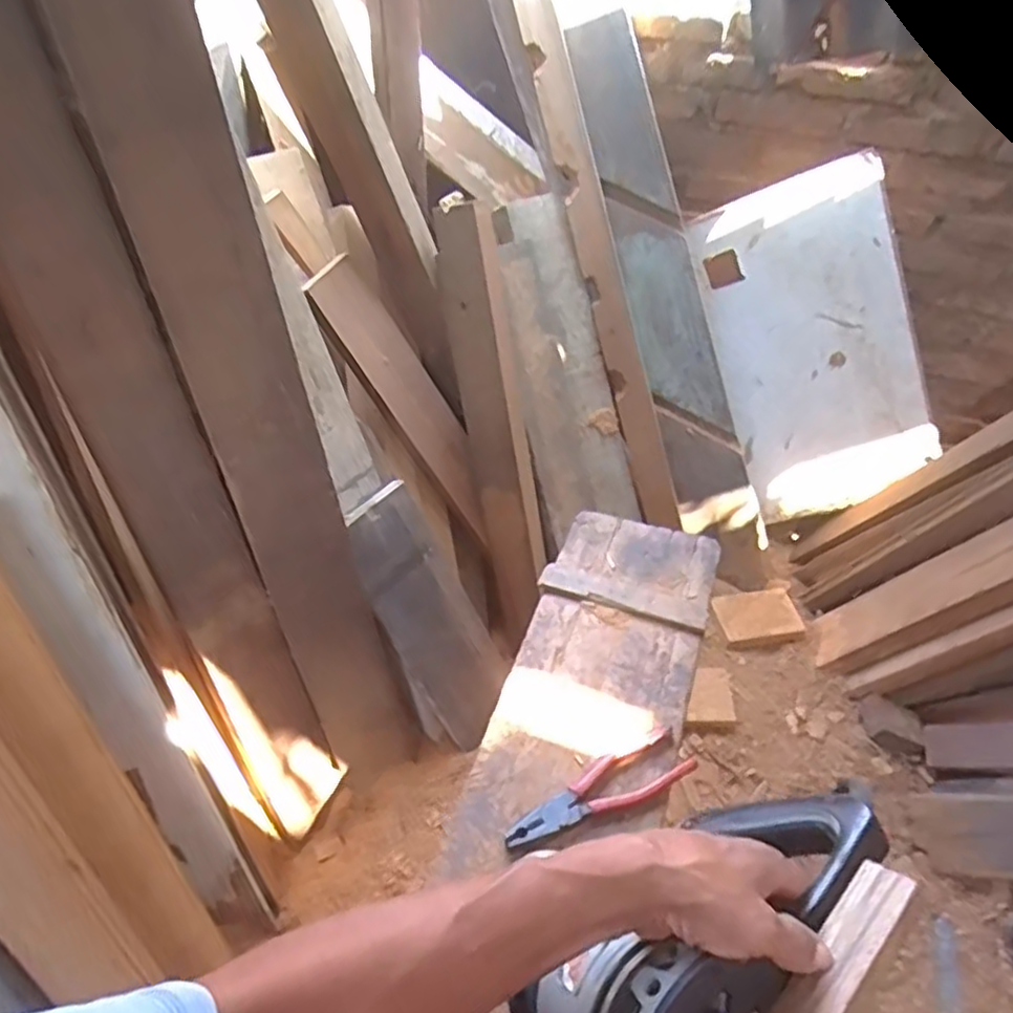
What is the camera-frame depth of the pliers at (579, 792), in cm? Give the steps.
Edges: (505, 847), (695, 759)
Physical span parallel to the image plane ≈ 19.7 cm
Span in pixels = sqrt((695 - 505)^2 + (847 - 759)^2) = 209 px
Focal length ≈ 720 px
Depth = focal length * physical span / span in pixels = 720 * 19.7 / 209 = 67.9 cm
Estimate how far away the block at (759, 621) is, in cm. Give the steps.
Edges: (719, 625), (798, 611)
Physical span parallel to the image plane ≈ 16.0 cm
Span in pixels = sqrt((798 - 719)^2 + (625 - 611)^2) = 80 px
Depth = focal length * physical span / span in pixels = 720 * 16.0 / 80 = 144.0 cm
